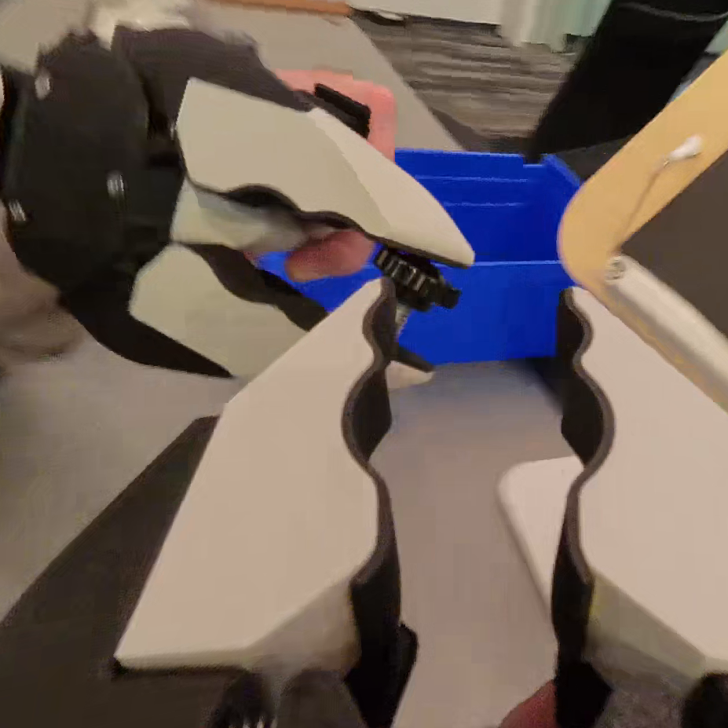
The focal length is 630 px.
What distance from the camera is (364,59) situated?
1425 millimetres

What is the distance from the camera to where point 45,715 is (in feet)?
0.212

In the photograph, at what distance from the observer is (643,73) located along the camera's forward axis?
117.6 centimetres

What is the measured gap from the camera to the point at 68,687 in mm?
67

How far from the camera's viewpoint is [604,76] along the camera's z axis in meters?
1.123

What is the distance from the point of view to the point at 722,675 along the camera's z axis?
0.186 ft

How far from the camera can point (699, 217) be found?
288 mm

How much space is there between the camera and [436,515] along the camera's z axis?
1.294 ft

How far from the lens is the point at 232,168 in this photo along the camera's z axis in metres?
0.177
